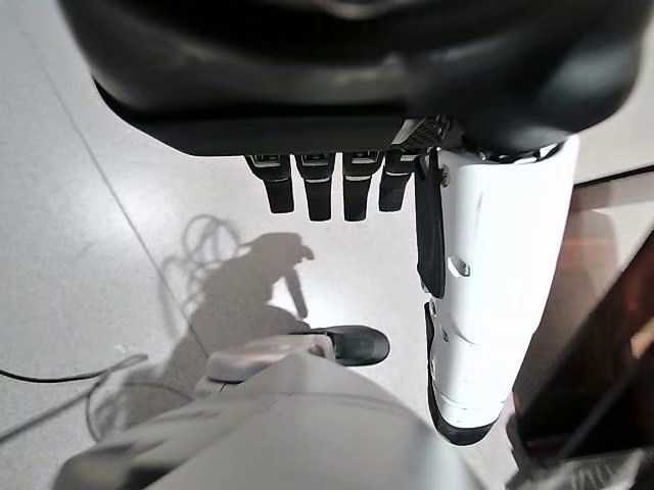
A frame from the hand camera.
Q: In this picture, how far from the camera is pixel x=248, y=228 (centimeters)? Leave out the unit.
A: 58.2
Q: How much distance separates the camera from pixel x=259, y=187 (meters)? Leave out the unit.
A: 0.595
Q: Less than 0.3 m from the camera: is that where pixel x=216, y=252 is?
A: nope
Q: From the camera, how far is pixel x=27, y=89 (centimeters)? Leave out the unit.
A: 55.5
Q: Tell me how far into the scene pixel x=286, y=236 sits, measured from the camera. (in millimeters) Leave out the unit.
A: 590
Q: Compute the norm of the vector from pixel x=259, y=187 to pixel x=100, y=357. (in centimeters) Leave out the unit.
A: 36.0
